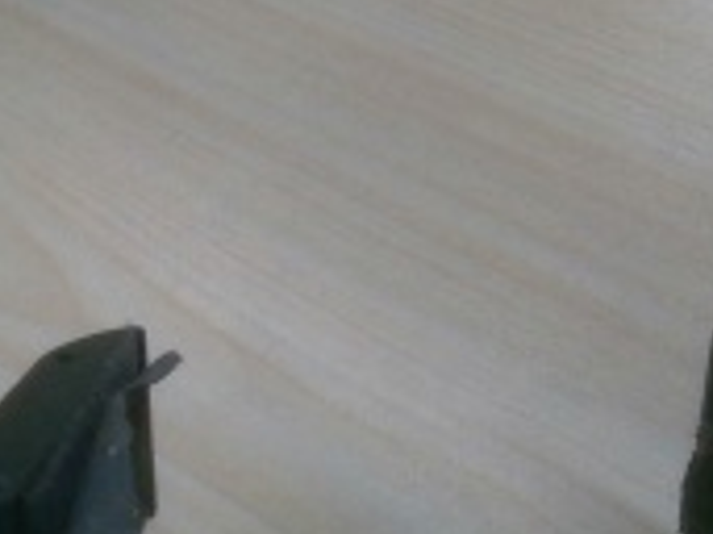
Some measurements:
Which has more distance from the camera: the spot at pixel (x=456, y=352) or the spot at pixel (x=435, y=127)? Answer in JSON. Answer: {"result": "spot at pixel (x=435, y=127)"}
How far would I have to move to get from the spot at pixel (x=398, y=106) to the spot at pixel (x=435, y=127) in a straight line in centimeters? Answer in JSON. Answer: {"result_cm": 0.8}
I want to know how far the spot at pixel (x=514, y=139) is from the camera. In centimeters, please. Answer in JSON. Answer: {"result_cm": 15.8}
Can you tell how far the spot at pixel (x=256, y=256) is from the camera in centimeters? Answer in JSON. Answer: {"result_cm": 15.2}
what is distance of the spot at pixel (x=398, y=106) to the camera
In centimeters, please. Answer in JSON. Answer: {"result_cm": 16.5}
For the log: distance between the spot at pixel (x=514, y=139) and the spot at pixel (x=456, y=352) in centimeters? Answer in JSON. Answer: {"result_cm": 4.2}
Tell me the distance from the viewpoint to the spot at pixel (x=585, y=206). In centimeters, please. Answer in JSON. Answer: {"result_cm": 14.9}
